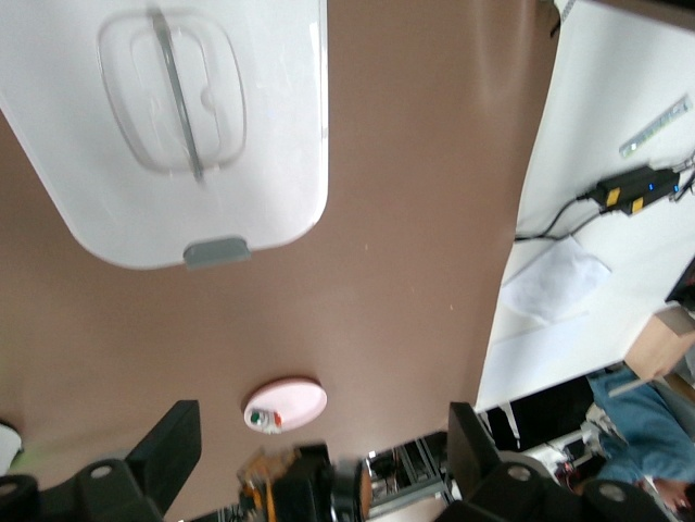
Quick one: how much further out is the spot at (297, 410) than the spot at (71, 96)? It's 655 mm deeper.
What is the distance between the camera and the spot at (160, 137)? Estimated at 337 mm.
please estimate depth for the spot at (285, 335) Somewhere near 789 mm.
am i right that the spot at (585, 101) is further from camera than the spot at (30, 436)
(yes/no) no
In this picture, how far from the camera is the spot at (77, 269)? The camera is 565 mm from the spot at (77, 269).
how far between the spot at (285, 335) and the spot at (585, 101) Approximately 635 mm.
